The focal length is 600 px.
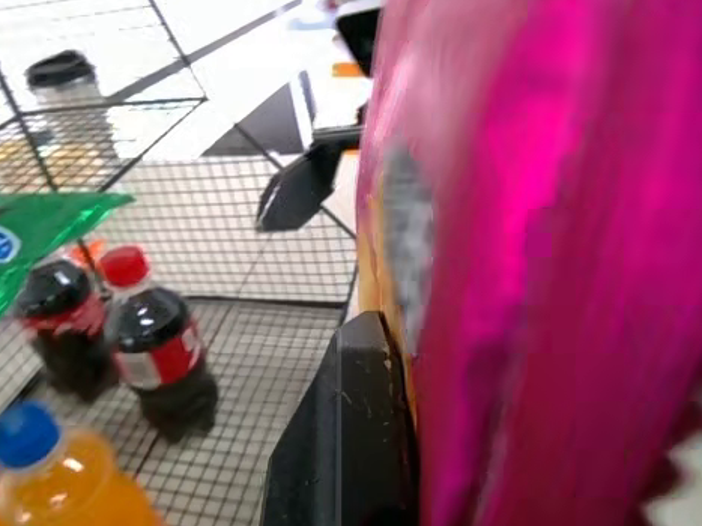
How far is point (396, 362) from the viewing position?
3.07 inches

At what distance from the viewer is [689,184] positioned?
4.7 centimetres

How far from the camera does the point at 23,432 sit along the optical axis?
25.7cm

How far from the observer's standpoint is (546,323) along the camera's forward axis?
61mm

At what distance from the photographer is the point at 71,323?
423 mm

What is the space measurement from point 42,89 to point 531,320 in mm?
752

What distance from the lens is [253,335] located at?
1.678 ft

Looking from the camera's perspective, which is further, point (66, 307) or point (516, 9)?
point (66, 307)

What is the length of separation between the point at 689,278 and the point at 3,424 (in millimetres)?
287

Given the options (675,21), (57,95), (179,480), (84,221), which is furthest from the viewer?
(57,95)

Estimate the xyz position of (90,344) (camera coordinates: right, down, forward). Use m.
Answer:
(-0.195, 0.062, 0.439)

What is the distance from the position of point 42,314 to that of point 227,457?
165mm

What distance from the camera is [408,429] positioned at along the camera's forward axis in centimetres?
6.8

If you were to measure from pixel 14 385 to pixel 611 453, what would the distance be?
1.773 feet

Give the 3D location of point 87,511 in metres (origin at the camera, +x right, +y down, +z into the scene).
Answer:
(-0.127, 0.120, 0.278)

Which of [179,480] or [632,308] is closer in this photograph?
[632,308]

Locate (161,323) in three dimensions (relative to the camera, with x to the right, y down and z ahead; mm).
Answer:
(-122, 39, 381)

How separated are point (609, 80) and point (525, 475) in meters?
0.040

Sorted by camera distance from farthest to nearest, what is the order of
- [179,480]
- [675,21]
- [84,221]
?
[179,480] → [84,221] → [675,21]

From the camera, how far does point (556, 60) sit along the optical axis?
63 mm

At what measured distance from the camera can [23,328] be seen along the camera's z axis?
41.8 centimetres

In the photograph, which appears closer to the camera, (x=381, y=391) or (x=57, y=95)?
(x=381, y=391)
